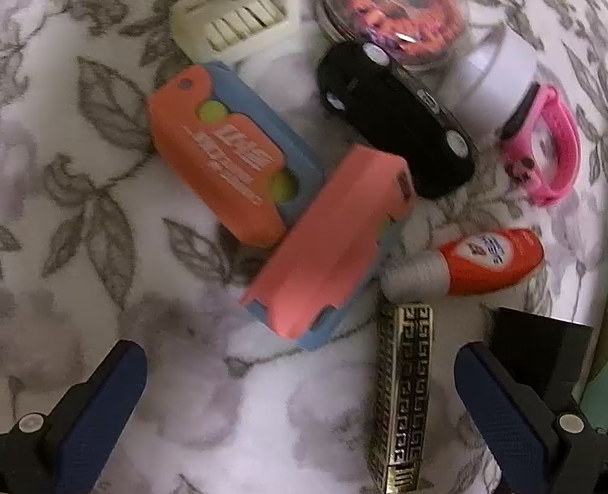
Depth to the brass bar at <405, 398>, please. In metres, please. The brass bar at <405, 398> sits about 0.126 metres away.
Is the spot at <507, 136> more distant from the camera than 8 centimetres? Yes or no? Yes.
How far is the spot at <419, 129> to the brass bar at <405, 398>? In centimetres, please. Close to 9.8 centimetres.
